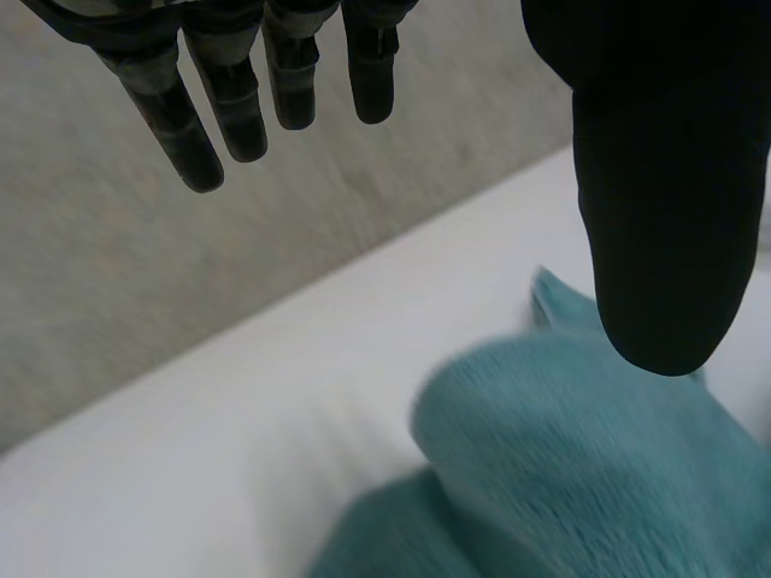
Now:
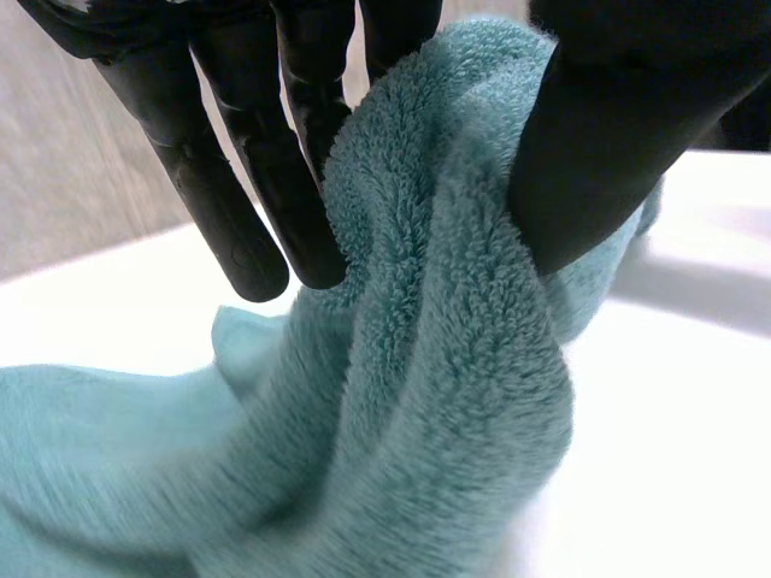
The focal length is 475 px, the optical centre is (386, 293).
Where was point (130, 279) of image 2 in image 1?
[383, 299]
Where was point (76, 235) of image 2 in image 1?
[314, 260]
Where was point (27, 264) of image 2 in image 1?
[279, 292]
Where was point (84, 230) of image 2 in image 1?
[320, 254]
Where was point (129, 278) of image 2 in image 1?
[381, 297]
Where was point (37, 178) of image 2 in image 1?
[282, 214]
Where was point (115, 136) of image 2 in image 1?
[338, 162]
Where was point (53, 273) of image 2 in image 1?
[304, 298]
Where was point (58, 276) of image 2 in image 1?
[310, 300]
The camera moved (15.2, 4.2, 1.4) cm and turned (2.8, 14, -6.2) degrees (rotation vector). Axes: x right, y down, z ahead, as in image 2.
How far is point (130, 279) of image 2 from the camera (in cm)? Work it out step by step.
Same point in image 1: (383, 299)
Lens distortion: small
Corrected for the turn = (383, 299) rotated by (-2.8, -14, 6.2) degrees = (263, 316)
Shift in x = 263 − 130 = 133 px
Pixels from centre = 263 − 386 = -123 px
Depth = (focal length × move right − pixels from centre × move ahead) / shift = (475 × 15.2 − (-123) × 1.4) / 133 = (7220 − (-172.2)) / 133 = 7392.2 / 133 = 55.6 cm
